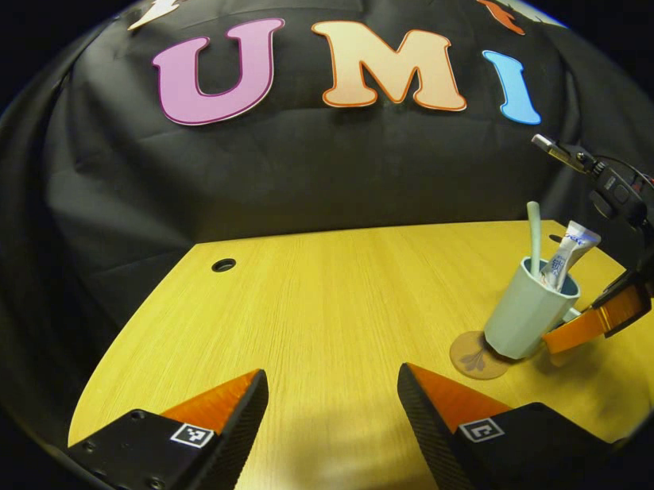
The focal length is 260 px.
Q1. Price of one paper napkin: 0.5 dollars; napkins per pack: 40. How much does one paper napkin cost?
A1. One paper napkin costs 0.5 dollars.

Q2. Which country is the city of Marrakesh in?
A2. Marrakesh is in Morocco.

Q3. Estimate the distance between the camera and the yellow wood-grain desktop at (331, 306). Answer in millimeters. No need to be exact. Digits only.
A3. 337

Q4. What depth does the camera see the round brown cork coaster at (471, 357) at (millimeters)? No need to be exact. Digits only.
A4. 225

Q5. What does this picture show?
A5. It shows a robot gripper's view of a light wooden table with a cup near a coaster, another gripper at the right, and colorful letters on a dark backdrop.

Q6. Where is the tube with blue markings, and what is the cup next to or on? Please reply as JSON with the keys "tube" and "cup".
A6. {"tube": "in the cup", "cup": "on the table, at the edge of the round coaster"}

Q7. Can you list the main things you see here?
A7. I can see a wooden table, a cup holding a couple of items, a round coaster, robot grippers, and colorful letters on a black cloth.

